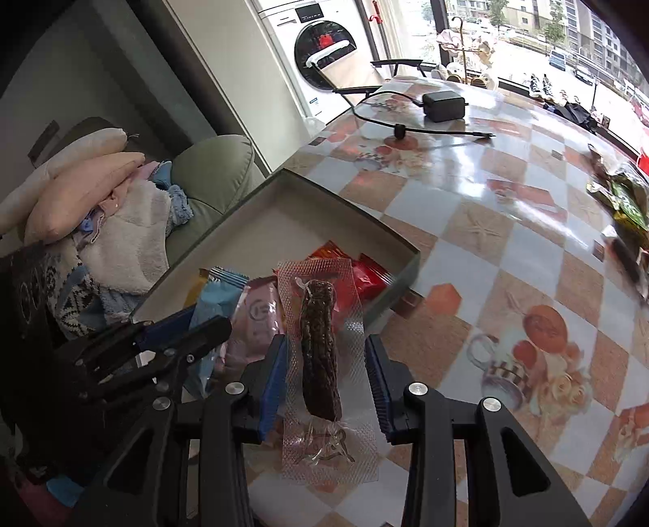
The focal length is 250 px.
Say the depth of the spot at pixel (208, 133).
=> about 802 mm
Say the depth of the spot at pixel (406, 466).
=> about 141 mm
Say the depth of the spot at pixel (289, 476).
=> about 157 mm
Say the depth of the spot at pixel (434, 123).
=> about 314 mm
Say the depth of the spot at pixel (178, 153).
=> about 909 mm
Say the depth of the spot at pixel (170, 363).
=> about 104 mm
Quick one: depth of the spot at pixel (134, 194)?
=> about 511 mm
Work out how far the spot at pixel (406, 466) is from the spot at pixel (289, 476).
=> about 95 mm
